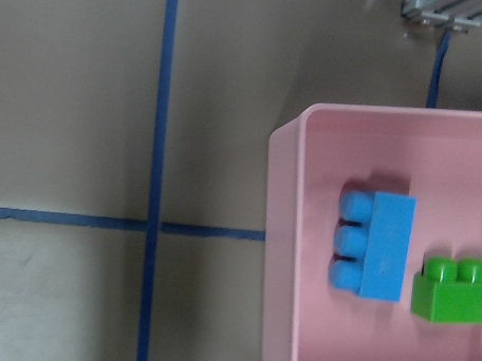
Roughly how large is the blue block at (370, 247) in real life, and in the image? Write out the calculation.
Actual size ≈ 9.6 cm
Edge pixels: (362, 297), (379, 193)
Apparent size = √((379 - 362)² + (297 - 193)²) = 105 px
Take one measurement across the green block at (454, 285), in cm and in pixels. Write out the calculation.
Actual size ≈ 5.5 cm
Edge pixels: (453, 322), (455, 263)
Apparent size = √((455 - 453)² + (322 - 263)²) = 59 px
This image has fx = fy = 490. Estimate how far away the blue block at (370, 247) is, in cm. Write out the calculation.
Depth = focal length · actual size / apparent size = 490 · 9.6 / 105 = 44.8 cm
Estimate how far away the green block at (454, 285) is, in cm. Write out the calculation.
Depth = focal length · actual size / apparent size = 490 · 5.5 / 59 = 45.7 cm
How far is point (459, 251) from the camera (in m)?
0.488
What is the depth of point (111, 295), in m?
0.468
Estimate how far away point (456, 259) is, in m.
0.488
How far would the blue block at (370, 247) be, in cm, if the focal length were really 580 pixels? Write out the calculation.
Depth = focal length · actual size / apparent size = 580 · 9.6 / 105 = 53.0 cm
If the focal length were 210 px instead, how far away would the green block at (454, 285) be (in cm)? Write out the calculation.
Depth = focal length · actual size / apparent size = 210 · 5.5 / 59 = 19.6 cm
